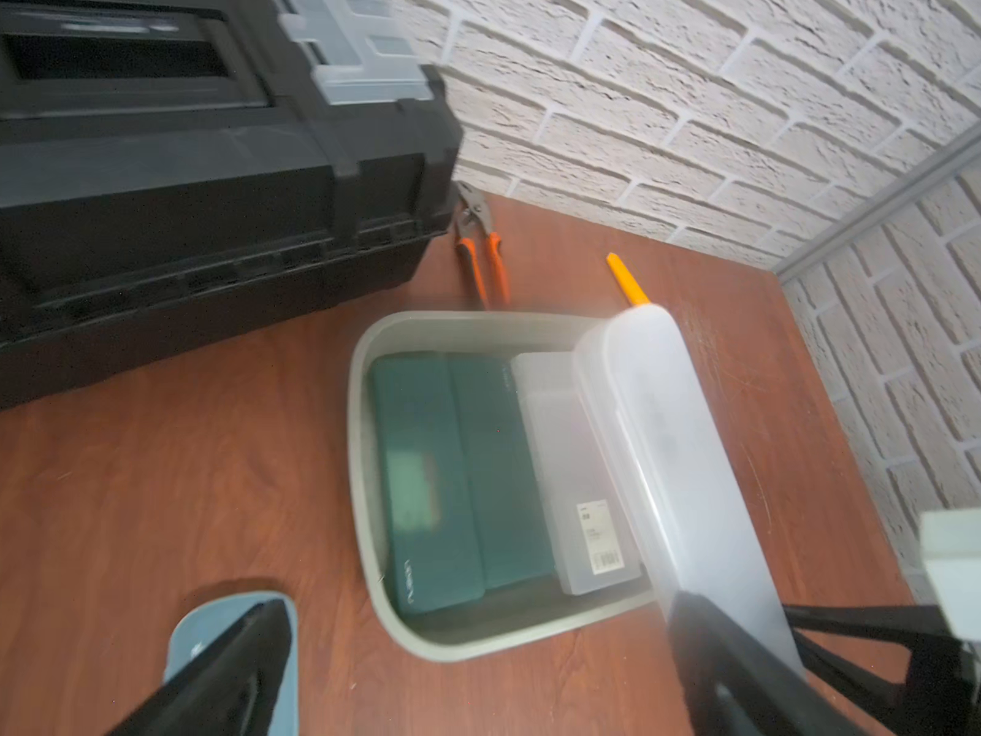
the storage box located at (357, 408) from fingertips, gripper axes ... Left by 9.6 cm, then down by 7.4 cm, then forward by 20.8 cm
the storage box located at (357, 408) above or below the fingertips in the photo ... Above
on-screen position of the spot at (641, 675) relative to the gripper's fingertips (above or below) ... Below
